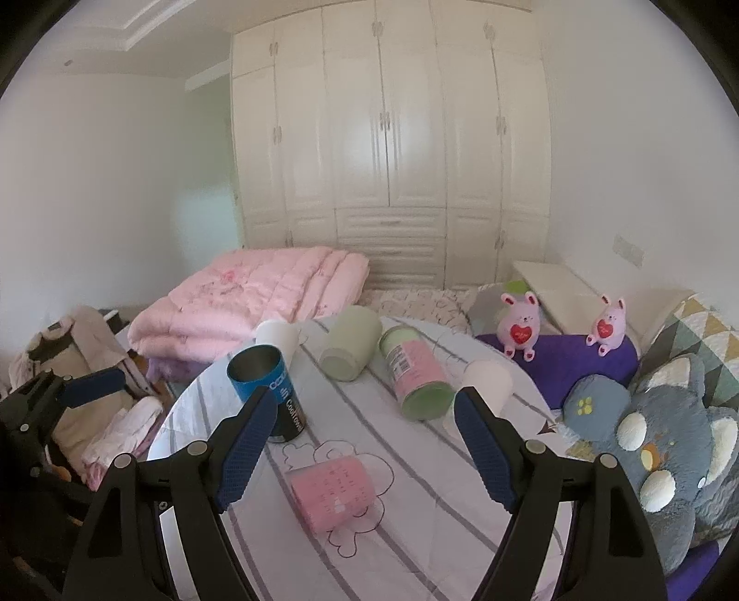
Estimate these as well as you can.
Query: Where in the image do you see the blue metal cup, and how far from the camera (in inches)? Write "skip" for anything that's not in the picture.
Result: (286, 405), 11.8 inches
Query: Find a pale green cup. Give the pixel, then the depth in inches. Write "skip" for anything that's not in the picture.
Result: (349, 342), 15.8 inches
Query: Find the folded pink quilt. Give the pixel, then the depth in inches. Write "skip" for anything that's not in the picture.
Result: (250, 296), 43.6 inches
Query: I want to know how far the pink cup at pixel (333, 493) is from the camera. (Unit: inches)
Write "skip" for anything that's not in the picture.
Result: ~8.2 inches
